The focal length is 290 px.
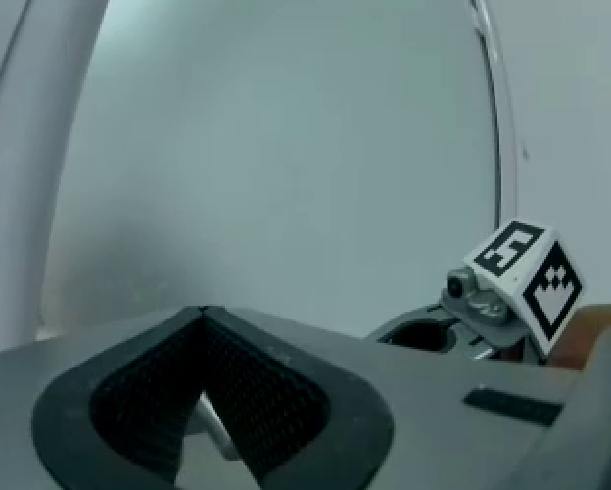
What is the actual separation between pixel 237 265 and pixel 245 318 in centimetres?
58.9

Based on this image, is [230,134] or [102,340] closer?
[102,340]

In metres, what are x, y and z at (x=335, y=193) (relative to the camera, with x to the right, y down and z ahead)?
(0.069, -0.111, 0.671)

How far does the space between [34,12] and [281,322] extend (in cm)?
18.1

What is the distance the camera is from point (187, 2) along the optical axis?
2.089ft

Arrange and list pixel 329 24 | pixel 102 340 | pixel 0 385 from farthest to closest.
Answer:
1. pixel 329 24
2. pixel 102 340
3. pixel 0 385

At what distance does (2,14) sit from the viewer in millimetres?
61

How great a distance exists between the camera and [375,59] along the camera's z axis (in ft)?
2.145

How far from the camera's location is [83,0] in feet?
0.275

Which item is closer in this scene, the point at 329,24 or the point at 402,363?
the point at 402,363

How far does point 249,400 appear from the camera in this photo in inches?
3.62

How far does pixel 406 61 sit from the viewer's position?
0.651m

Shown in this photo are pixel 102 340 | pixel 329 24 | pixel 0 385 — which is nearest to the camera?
pixel 0 385

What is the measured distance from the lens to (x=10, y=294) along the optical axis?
0.096 metres

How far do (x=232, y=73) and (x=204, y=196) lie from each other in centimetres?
33.0

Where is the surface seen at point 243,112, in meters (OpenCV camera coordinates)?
(-0.136, -0.317, 0.661)

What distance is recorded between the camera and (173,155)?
0.665 meters

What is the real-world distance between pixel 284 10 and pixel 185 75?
0.327 metres

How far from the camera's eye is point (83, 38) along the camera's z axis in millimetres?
91

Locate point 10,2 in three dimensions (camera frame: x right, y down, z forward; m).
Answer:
(-0.133, -0.113, 0.061)

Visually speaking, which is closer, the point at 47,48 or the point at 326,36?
the point at 47,48

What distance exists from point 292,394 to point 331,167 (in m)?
0.628

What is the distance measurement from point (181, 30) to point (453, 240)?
86.6 centimetres
